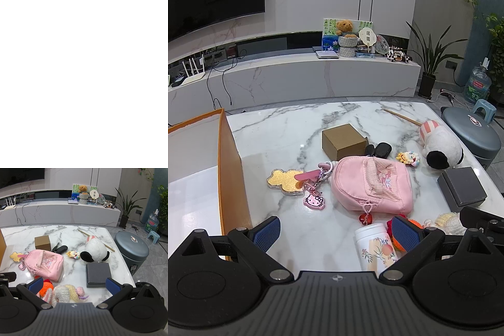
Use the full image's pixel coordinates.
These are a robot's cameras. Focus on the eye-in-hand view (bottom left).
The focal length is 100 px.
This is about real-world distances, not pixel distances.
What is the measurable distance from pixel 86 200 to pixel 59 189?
467 millimetres

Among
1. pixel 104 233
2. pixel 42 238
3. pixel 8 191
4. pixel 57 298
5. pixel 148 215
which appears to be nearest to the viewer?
pixel 57 298

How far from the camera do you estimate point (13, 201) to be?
1.12 m

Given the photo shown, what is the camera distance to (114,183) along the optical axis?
1258 millimetres

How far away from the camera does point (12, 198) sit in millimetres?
1091

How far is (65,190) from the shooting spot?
1.31m

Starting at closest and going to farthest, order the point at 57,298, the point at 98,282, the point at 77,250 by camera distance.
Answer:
1. the point at 57,298
2. the point at 98,282
3. the point at 77,250

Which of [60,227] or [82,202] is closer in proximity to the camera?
[60,227]

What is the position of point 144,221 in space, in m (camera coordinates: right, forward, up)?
(1.388, 1.803, 0.701)

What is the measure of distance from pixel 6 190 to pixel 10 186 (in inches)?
4.43

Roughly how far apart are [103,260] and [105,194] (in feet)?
4.89

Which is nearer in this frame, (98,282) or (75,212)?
(98,282)

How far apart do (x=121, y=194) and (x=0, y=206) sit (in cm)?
218.0

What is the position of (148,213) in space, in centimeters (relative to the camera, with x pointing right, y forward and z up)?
(143.4, 167.3, 85.1)

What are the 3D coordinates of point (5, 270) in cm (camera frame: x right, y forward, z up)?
(-27.8, 25.9, -6.6)

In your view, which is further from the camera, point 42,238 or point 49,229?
point 49,229

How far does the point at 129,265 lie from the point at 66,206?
1.13 meters

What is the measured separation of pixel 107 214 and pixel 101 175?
2.220 feet

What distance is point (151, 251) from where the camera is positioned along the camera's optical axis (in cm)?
124.3

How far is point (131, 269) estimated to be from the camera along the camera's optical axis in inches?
20.39

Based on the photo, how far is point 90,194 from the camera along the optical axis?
1295 mm

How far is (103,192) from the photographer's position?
4.514ft

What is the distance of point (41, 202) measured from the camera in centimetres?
126.3
